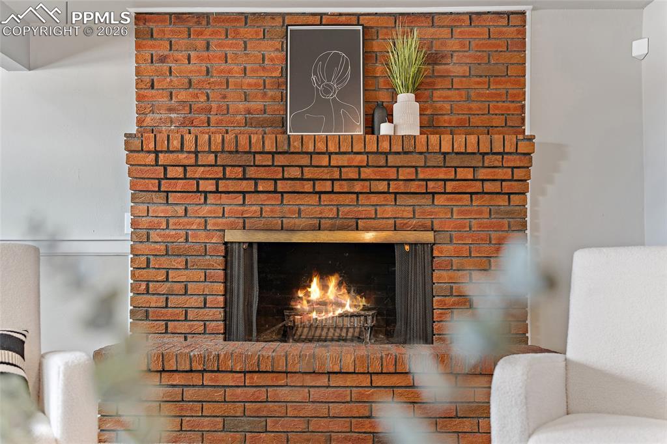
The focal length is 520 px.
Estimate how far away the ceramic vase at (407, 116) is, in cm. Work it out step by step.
Edge pixels: (406, 93), (406, 135)
Physical size: about 22.6 cm
Size in the image = 135 - 93 = 42 px
Depth = focal length * physical size / size in the image = 520 * 22.6 / 42 = 279.8 cm
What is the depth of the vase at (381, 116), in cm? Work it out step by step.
Edge pixels: (379, 101), (379, 135)
Physical size: about 18.3 cm
Size in the image = 135 - 101 = 34 px
Depth = focal length * physical size / size in the image = 520 * 18.3 / 34 = 279.9 cm
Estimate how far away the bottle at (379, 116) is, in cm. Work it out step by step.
Edge pixels: (379, 101), (379, 135)
Physical size: about 18.3 cm
Size in the image = 135 - 101 = 34 px
Depth = focal length * physical size / size in the image = 520 * 18.3 / 34 = 279.9 cm
